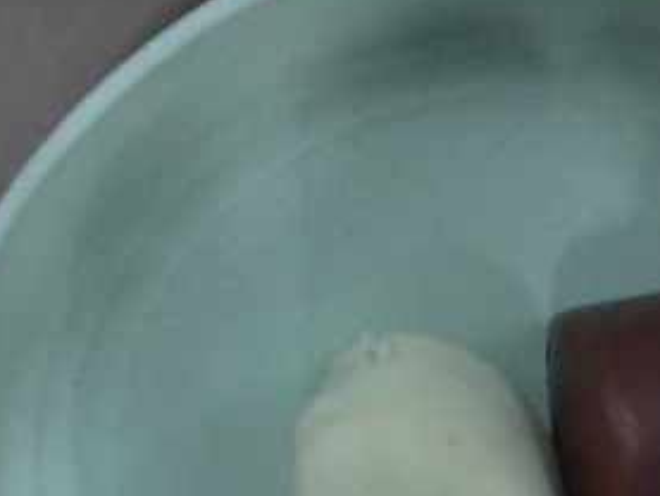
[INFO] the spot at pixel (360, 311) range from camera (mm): 192
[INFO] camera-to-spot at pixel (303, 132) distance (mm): 179
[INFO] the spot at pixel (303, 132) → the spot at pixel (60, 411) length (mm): 63
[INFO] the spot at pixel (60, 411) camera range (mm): 187
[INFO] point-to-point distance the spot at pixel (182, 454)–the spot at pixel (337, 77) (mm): 73
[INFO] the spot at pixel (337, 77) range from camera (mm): 175
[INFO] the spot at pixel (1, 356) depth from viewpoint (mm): 172
